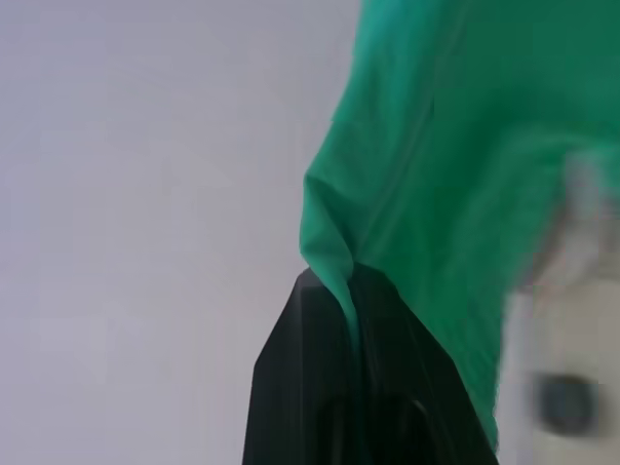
Q: Distance of point [390, 292] from camera < 0.046 m? Write 1 for yes and 0 for no.
A: 0
Q: Point [344, 230] is how far from the camera (m)? Use a full sentence.
A: The camera is separated from point [344, 230] by 0.087 m.
Q: Range to point [343, 292] (m)? Use a full sentence.
A: The camera sees point [343, 292] at a depth of 0.074 m.
Q: distance from camera to point [361, 353] (m)? Use a full sentence.
A: From where the picture was taken, point [361, 353] is about 0.067 m away.
